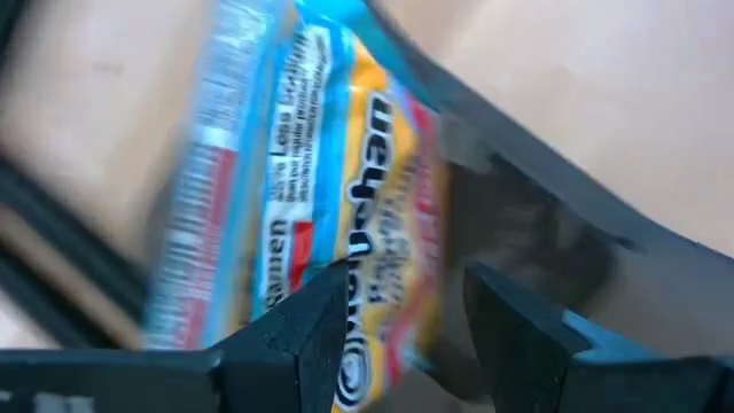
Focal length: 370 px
[request] Distance of the point at (459,113) from the lens, in millimeters? No need to be exact.
[reply] 198
[request] Could you check if the point at (476,296) is closer to the camera than 50 millimeters? Yes or no?
[reply] No
[request] Work out how far the point at (476,296) is from the point at (459,113). Report lengths in millimeters. No need to be exact.
[reply] 129
